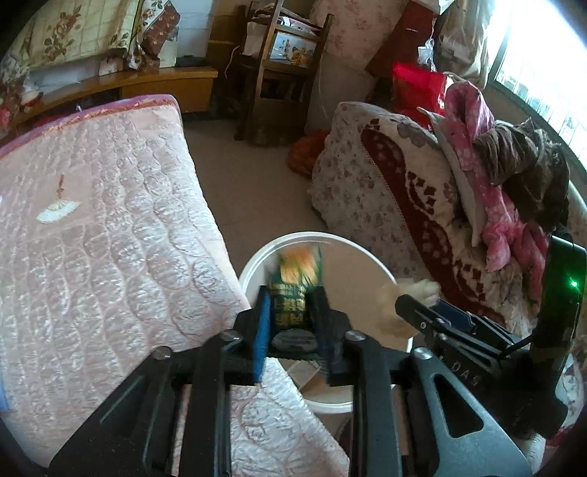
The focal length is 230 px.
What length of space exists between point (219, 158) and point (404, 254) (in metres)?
0.962

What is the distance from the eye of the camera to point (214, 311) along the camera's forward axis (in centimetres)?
15.4

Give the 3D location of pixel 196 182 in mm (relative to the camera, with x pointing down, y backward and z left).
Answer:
(-67, -244, 111)

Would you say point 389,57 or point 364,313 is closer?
point 364,313

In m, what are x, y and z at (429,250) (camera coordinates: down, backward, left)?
(0.026, -0.470, -0.331)

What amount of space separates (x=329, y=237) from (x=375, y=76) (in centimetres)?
135.1

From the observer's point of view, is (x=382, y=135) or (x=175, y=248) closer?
(x=175, y=248)

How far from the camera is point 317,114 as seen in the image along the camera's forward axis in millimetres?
1267

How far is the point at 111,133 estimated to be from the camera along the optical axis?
0.268m

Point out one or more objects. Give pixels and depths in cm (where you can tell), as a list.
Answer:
- green snack wrapper [295,279]: 11.0 cm
- pink quilted table [92,228]
- wad [394,310]
- white bin [253,264]: 28.3 cm

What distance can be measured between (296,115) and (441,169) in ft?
3.196

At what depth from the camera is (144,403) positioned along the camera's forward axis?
4.0cm

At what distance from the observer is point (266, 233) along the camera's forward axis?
0.828m

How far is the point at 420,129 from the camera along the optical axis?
54.5 centimetres

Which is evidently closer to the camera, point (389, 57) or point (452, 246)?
point (452, 246)

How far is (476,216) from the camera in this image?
0.407 meters

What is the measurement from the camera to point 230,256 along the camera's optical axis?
723 millimetres

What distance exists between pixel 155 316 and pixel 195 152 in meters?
1.131
